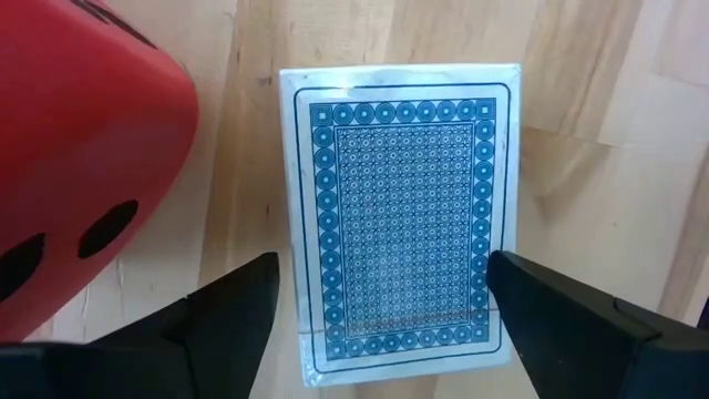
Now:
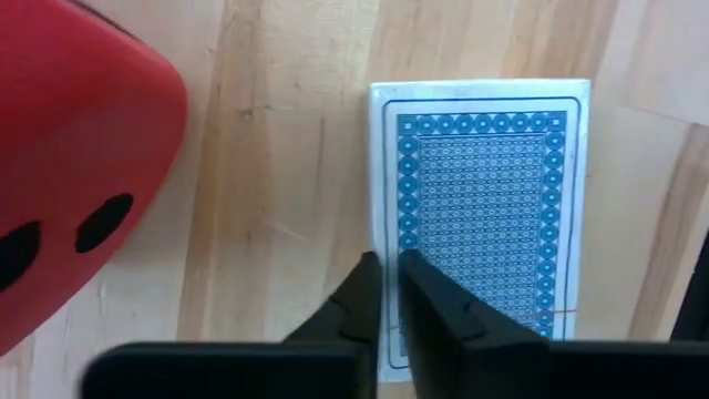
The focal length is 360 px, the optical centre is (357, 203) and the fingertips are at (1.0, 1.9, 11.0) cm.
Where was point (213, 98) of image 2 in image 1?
[231, 66]
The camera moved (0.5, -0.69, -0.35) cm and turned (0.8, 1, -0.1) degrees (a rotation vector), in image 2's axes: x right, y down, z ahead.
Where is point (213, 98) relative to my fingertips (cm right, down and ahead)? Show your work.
Match in image 1: (231, 66)
Lens distortion: small
With the camera's turn undone = (231, 66) rotated by (-0.8, -1, 0.1) degrees = (225, 71)
Parallax in y = 71 − 98 = -27 px
Pixels from centre = 71 − 203 = -132 px
Depth = (focal length × move down − pixels from centre × move ahead) ÷ parallax = (360 × (-0.69) − (-132) × (-0.35)) ÷ (-27) = (-248.4 − 46.2) ÷ (-27) = -294.6 ÷ (-27) = 10.9 cm
Right of the camera = (x − centre x) × depth ÷ focal length = (213 − 357) × 10.9 ÷ 360 = -4.4 cm
Down from the camera = (y − centre y) × depth ÷ focal length = (98 − 203) × 10.9 ÷ 360 = -3.2 cm
Offset = (right, down, depth) − fingertips = (-4.4, -3.2, 10.9) − (1.0, 1.9, 11.0) = (-5.4, -5.1, -0.1) cm
Is that point where the fingertips would close? no
